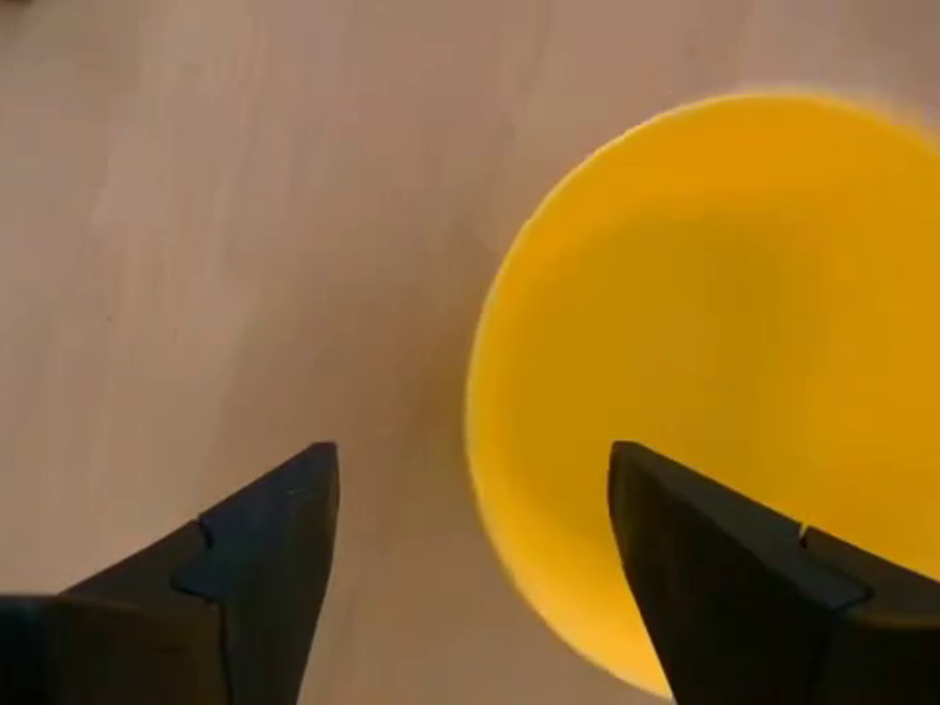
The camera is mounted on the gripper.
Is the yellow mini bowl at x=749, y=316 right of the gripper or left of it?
right
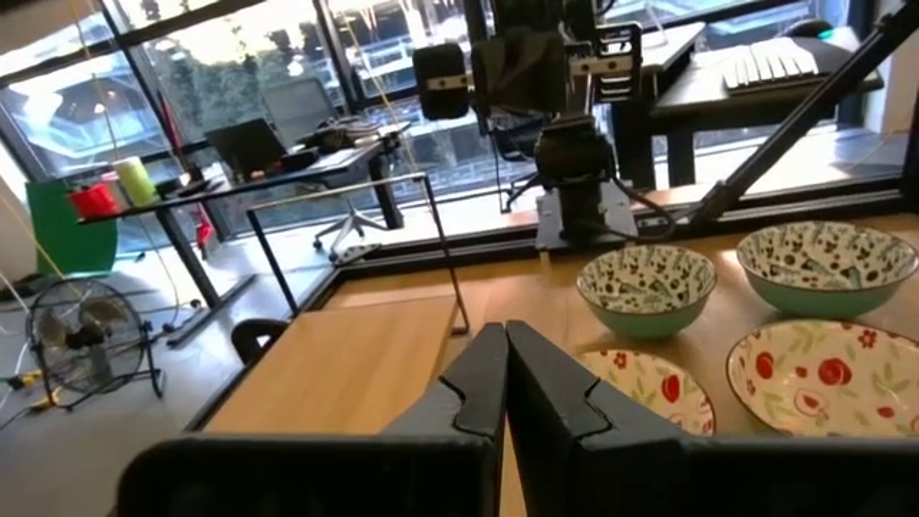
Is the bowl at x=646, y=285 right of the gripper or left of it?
right
